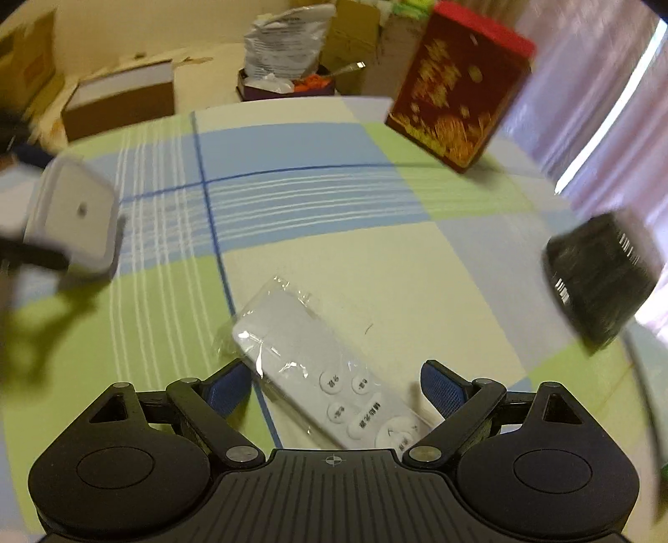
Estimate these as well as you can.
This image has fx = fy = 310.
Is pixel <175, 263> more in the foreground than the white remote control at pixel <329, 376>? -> No
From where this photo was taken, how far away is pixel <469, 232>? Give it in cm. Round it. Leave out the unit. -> 23
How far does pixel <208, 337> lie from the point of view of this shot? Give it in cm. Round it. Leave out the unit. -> 15
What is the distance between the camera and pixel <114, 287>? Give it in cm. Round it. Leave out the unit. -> 15
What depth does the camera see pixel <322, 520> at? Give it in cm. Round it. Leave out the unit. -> 4
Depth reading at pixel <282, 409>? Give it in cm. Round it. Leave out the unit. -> 14
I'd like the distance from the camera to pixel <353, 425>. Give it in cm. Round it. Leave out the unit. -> 11
